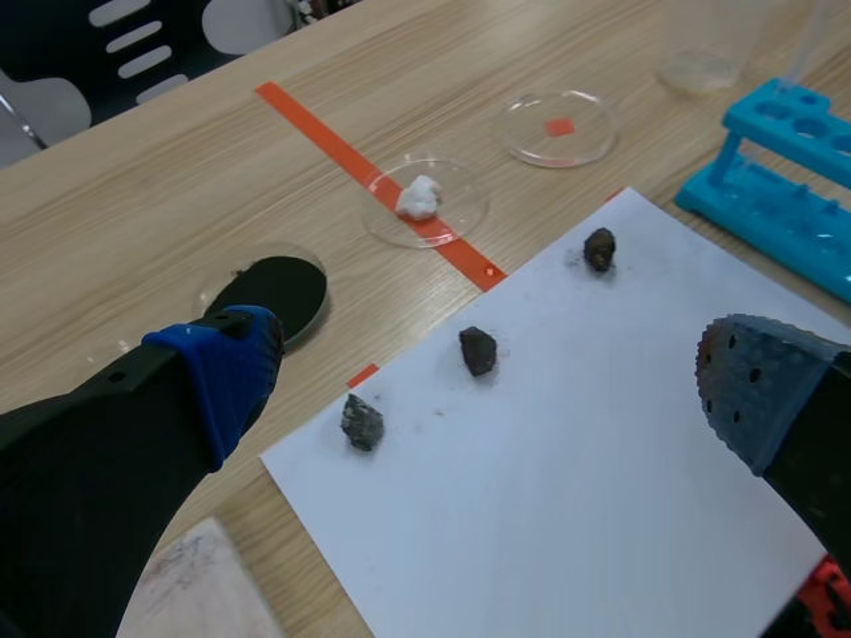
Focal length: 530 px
How wide is the dark rock located at (476,344), so I know how far to open the claw? It's about 20 millimetres across.
distance from camera to the blue tube rack? Roughly 314 millimetres from the viewpoint.
